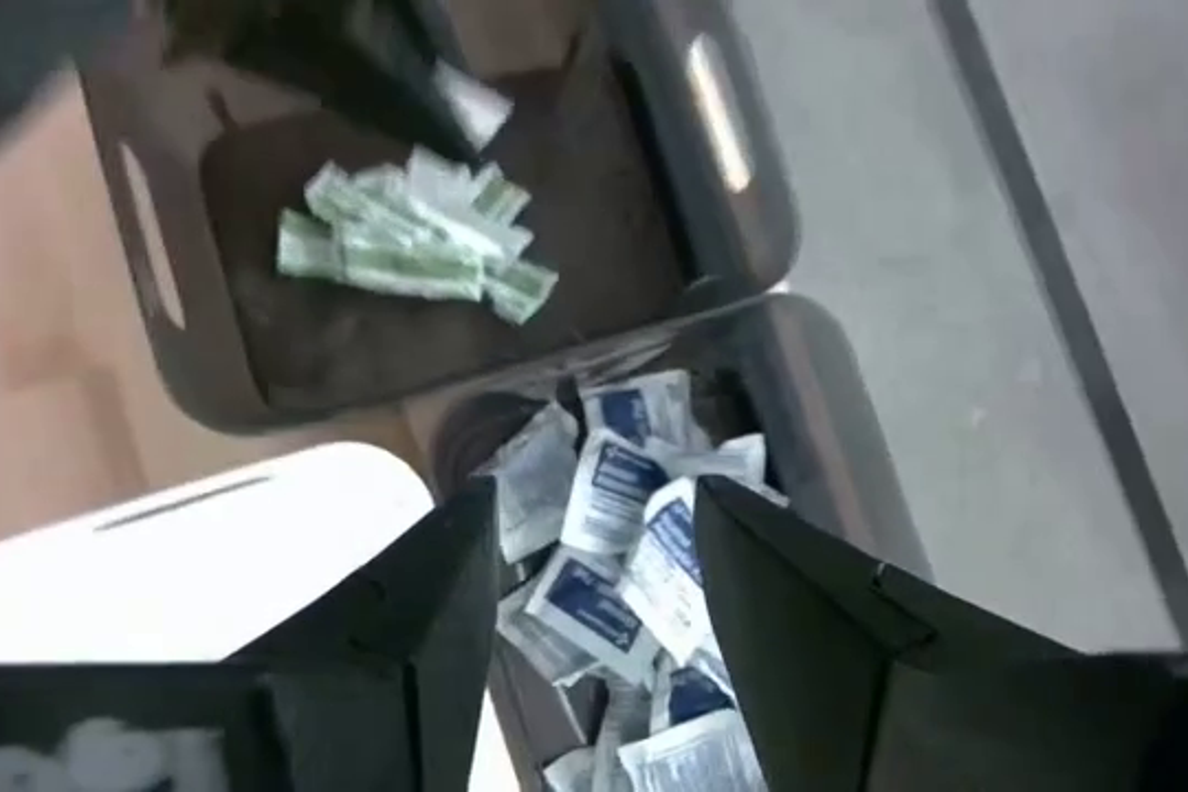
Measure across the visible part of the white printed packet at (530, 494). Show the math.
Real size: about 5.0 cm
Edges: (530, 423), (530, 555)
Size in pixels = 555 - 423 = 132 px
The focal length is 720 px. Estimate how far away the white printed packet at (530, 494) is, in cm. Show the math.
Distance from the camera = focal length * real size / size in pixels = 720 * 5.0 / 132 = 27.3 cm
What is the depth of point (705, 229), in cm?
28.0
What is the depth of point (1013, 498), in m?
1.308
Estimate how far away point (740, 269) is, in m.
0.248
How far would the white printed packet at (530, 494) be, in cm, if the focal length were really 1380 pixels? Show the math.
Distance from the camera = focal length * real size / size in pixels = 1380 * 5.0 / 132 = 52.3 cm
